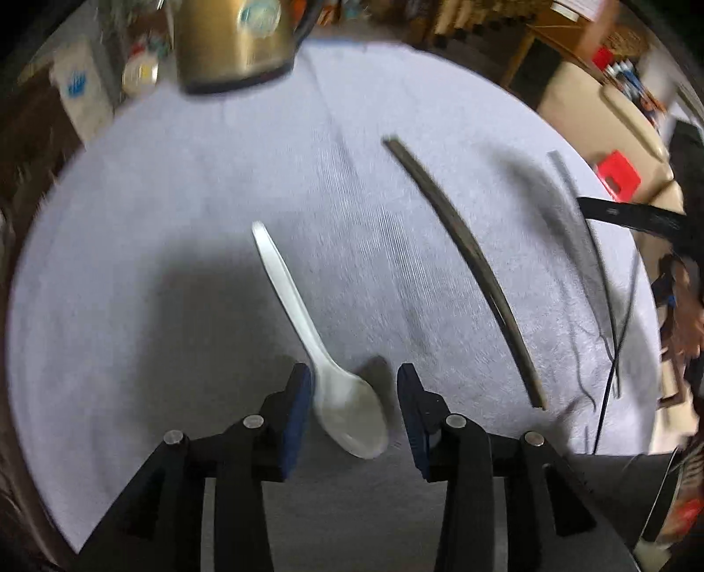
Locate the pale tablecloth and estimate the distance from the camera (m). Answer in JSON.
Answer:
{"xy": [176, 220], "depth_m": 0.183}

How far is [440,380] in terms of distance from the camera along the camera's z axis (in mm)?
167

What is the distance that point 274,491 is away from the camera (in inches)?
5.15

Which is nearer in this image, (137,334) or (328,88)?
(137,334)

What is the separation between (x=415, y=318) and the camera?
0.18m

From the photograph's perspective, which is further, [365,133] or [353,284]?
[365,133]

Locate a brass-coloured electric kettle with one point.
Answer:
[233,44]

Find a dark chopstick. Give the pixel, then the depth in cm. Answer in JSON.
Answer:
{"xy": [477, 261], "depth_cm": 19.6}

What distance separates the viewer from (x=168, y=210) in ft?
0.61

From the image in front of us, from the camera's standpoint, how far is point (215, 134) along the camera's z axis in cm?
22.4

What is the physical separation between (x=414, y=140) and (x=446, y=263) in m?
0.15

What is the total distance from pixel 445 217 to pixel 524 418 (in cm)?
17.8

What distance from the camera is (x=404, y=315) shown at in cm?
18.0

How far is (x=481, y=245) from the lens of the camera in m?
0.21

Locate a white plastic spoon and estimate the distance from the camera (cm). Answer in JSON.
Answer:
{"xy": [308, 335], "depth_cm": 15.8}

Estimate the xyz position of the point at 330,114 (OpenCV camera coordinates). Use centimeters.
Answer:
(-2.2, -20.9, 24.9)

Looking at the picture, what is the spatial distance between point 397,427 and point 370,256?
0.12m

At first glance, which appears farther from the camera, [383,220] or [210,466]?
[383,220]

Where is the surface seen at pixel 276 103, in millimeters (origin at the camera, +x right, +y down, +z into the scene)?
(-89, -237, 251)

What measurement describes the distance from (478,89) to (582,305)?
44.0 cm

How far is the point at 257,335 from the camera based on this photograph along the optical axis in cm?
16.3
